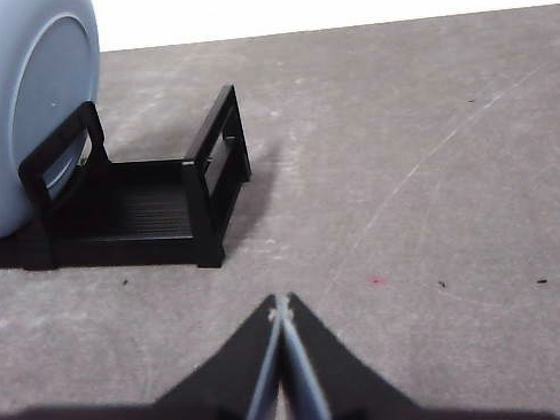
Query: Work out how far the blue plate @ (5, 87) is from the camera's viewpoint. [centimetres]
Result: About 28.1 centimetres from the camera.
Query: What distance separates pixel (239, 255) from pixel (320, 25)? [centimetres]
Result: Somewhere around 51.6 centimetres.
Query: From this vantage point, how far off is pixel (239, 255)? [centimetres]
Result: Close to 34.3 centimetres.
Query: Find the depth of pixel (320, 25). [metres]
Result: Pixel (320, 25) sits about 0.754 metres away.
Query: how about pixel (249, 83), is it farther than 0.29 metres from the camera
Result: yes
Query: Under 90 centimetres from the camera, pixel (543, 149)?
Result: yes
